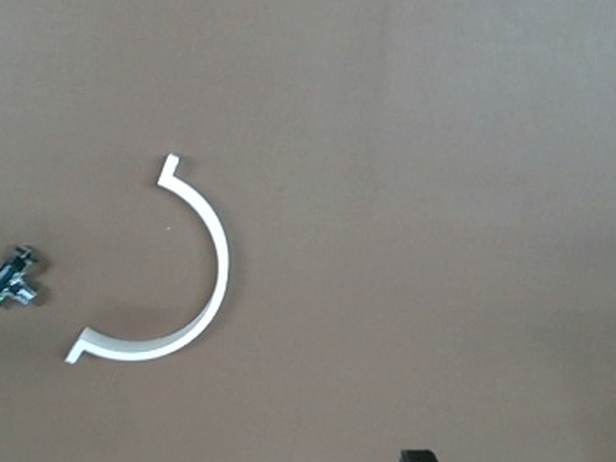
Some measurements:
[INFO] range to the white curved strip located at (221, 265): 567 millimetres.
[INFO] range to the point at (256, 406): 603 millimetres.
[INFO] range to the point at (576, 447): 643 millimetres.
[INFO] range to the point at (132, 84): 542 millimetres.
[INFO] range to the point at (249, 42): 547 millimetres.
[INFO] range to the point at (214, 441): 604 millimetres.
